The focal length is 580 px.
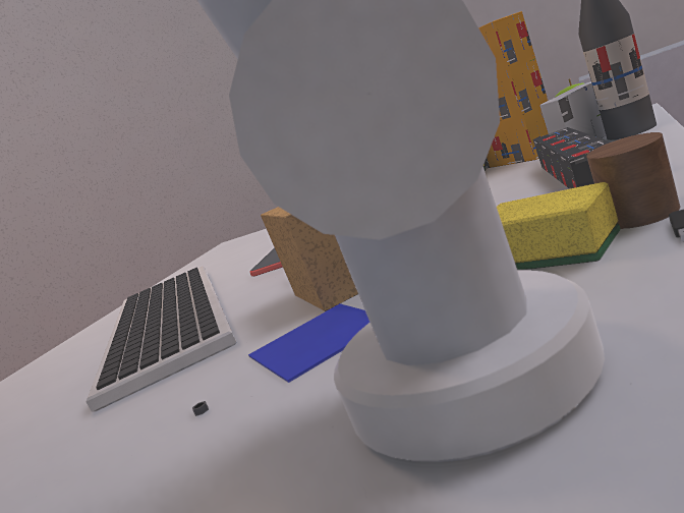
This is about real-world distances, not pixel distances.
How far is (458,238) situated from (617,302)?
0.440 feet

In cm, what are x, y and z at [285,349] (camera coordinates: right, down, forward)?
(-4.4, 7.3, 45.8)

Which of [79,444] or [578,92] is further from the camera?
[578,92]

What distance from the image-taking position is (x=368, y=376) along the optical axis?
0.279 m

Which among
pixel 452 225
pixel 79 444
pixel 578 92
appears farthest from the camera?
pixel 578 92

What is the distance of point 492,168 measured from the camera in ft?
2.823

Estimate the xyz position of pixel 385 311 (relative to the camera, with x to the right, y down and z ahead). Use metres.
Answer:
(0.020, 0.025, 0.268)

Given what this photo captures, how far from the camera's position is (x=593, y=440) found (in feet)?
0.748

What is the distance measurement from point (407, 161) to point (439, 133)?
0.016m

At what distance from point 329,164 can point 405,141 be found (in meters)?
0.031

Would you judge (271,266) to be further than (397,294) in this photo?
Yes

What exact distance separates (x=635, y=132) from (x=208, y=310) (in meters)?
0.551

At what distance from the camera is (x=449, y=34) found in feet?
0.686

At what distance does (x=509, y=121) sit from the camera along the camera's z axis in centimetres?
80.3

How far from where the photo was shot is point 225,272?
0.887 m

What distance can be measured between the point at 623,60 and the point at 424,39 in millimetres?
586

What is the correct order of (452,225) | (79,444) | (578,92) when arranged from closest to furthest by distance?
(452,225), (79,444), (578,92)

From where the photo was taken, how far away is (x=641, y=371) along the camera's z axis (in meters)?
0.258

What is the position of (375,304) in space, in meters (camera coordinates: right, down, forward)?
(0.016, 0.023, 0.273)

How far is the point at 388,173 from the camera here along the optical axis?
0.739ft

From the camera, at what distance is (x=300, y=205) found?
232 millimetres

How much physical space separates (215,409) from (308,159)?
0.240m
